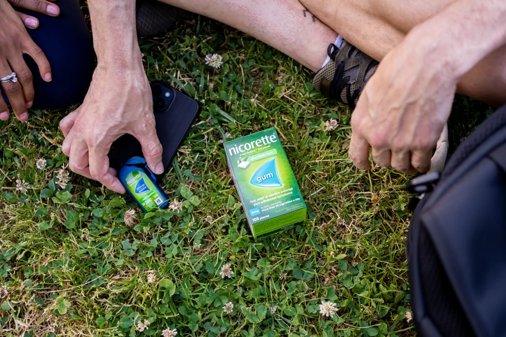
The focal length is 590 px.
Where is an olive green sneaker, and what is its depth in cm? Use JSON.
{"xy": [344, 73], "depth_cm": 74.4}
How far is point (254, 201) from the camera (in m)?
0.710
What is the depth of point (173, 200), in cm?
76.4
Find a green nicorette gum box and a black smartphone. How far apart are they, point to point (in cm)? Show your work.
Green nicorette gum box: pixel (265, 182), depth ~ 71.9 cm
Black smartphone: pixel (167, 126), depth ~ 77.7 cm
Difference across the image ~ 14.7 cm
Depth difference = 77.7 - 71.9 = 5.8 cm
Straight-line distance = sqrt(difference across the image**2 + depth difference**2) = sqrt(14.7**2 + 5.8**2) = 15.8 cm
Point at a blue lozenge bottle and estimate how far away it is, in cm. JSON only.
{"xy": [142, 184], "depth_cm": 75.2}
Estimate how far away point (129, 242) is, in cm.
75.5
